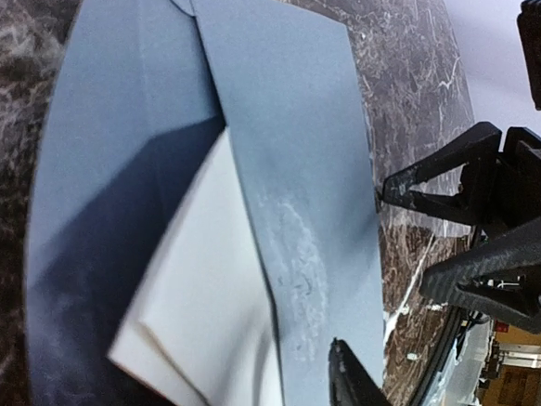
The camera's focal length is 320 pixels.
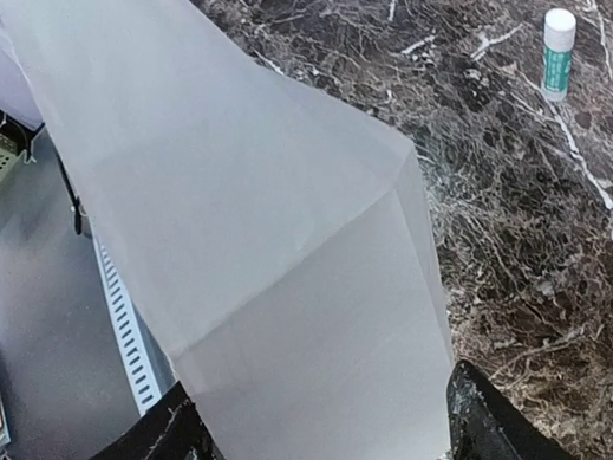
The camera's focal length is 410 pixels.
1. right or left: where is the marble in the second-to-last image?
Right.
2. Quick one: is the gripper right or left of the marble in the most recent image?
Left.
